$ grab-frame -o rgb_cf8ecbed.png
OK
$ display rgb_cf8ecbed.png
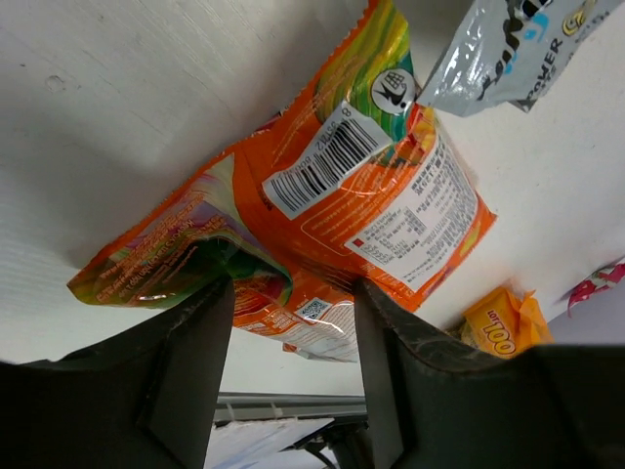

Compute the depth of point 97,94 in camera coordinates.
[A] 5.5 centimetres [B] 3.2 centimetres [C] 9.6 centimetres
[C]
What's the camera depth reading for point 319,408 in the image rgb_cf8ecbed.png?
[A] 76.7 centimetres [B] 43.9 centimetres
[B]
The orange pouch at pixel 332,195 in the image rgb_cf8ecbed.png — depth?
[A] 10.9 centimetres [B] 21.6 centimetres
[A]
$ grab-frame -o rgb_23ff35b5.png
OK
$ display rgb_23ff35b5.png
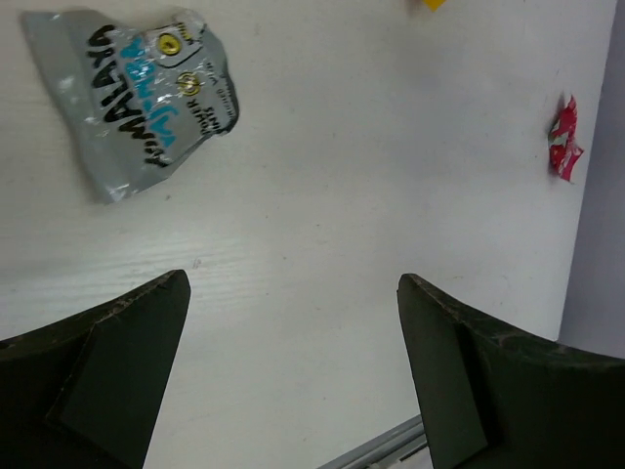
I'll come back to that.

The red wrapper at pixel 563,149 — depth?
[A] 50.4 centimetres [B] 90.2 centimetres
[A]
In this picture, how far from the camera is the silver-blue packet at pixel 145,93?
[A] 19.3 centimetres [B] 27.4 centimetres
[A]
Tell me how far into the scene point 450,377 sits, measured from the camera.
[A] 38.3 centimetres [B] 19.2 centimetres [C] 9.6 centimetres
[C]
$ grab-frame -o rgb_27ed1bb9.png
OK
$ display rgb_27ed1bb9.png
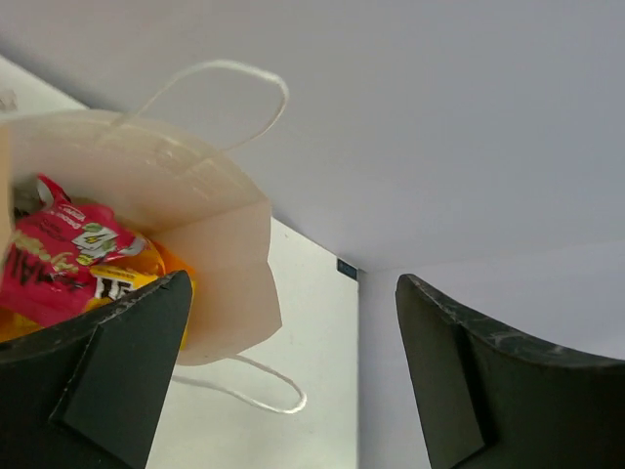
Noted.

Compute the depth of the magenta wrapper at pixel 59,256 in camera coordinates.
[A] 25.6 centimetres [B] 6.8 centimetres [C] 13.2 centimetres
[A]
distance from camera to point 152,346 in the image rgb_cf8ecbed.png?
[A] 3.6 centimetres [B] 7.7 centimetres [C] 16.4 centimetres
[B]
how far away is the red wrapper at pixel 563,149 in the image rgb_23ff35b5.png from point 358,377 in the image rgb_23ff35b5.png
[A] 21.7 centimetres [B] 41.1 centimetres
[B]
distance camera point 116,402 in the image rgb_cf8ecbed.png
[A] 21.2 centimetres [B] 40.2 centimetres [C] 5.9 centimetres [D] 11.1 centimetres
[C]
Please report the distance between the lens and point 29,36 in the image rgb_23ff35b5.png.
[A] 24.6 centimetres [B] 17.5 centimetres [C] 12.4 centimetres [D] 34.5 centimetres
[B]
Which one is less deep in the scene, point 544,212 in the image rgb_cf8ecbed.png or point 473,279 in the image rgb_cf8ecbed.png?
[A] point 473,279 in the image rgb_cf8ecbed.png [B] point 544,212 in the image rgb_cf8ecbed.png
[B]
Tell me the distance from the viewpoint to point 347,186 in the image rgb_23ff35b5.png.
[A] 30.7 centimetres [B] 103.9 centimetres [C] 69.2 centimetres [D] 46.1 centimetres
[A]
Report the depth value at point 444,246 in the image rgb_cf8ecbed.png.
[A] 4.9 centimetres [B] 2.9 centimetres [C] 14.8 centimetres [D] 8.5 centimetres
[C]
